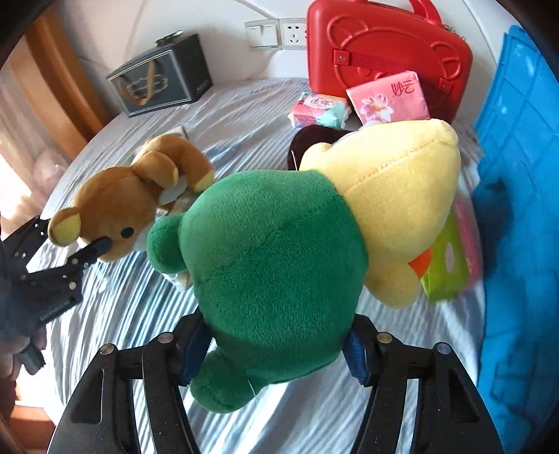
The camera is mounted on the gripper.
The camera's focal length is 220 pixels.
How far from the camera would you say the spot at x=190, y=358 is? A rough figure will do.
~7cm
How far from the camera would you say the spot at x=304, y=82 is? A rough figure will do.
~43cm
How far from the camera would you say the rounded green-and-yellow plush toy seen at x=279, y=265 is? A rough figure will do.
~8cm
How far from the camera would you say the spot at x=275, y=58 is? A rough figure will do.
~39cm
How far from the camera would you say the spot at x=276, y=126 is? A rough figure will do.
~35cm
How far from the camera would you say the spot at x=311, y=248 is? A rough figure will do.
~8cm
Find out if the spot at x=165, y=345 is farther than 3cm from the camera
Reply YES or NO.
YES
